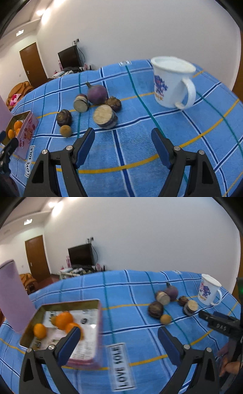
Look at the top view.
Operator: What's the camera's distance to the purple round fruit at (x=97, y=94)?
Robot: The depth is 21.2 centimeters.
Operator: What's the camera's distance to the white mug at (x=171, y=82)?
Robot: The depth is 15.0 centimeters.
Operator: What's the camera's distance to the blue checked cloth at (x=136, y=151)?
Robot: The depth is 13.0 centimeters.
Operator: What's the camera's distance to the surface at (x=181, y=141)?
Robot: The depth is 12.7 centimeters.
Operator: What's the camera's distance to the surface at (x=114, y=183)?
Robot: The depth is 9.5 centimeters.
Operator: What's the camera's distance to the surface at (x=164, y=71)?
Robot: The depth is 14.7 centimeters.
